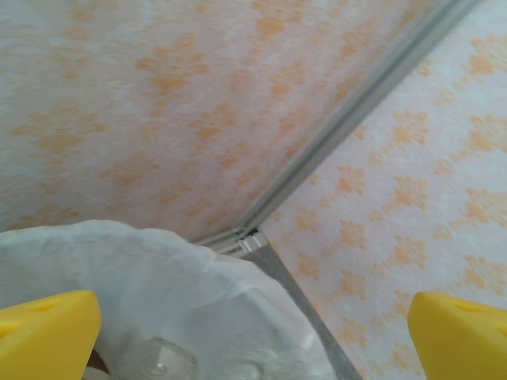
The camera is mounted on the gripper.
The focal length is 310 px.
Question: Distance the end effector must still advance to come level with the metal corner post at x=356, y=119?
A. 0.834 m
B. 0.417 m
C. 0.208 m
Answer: B

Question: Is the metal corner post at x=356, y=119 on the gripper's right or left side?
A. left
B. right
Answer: B

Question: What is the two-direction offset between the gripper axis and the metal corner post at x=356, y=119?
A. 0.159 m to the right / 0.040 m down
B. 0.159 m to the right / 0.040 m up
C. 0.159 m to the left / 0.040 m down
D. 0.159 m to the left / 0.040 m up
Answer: A

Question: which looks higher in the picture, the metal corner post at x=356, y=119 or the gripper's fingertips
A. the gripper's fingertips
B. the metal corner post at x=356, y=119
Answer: B

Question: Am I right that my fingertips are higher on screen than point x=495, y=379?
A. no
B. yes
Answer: B

